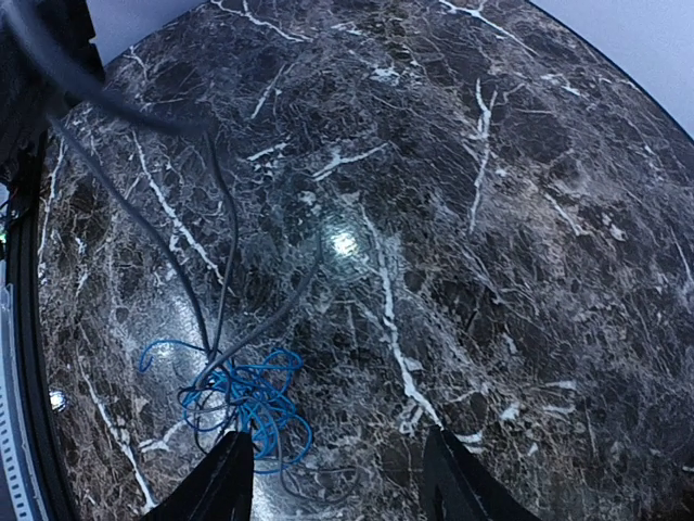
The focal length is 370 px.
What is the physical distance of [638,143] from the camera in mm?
258

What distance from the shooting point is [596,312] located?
0.221 meters

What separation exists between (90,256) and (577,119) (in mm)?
505

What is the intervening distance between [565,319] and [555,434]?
0.080 meters

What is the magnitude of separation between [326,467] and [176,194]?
27.7 cm

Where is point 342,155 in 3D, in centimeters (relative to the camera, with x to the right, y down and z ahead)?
(0.5, -9.1, 31.2)

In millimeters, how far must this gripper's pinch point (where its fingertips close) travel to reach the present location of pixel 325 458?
154

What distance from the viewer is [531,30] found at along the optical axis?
1.094 feet

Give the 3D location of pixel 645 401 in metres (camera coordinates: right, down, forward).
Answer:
(0.220, 0.099, 0.188)

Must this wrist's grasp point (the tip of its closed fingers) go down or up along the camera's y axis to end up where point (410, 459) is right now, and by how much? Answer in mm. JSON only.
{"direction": "down", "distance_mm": 76}

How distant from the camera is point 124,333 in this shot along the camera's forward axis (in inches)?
11.50

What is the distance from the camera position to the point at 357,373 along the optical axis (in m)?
0.243

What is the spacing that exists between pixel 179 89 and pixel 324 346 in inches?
14.56

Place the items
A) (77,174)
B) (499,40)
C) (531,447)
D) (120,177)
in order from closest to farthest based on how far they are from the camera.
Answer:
(531,447), (499,40), (120,177), (77,174)

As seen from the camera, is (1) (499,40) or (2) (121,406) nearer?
(2) (121,406)

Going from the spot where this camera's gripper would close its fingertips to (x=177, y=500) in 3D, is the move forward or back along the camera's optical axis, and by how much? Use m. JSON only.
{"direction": "back", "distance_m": 0.034}

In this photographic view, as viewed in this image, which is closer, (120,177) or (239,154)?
(239,154)

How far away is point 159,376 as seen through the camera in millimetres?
271

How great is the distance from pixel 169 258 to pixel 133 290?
1.85 inches

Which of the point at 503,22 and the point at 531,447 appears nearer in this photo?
the point at 531,447

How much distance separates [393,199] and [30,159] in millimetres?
552

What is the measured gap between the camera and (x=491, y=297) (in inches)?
9.55

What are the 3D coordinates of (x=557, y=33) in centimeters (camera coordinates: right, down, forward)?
(26.0, -26.8, 32.6)

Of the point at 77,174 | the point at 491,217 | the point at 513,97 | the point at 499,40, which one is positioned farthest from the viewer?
the point at 77,174

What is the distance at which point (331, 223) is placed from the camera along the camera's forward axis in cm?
29.0

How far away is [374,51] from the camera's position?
0.359 meters

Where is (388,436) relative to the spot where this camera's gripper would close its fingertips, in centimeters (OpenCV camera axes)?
(3.4, 6.3, 13.0)
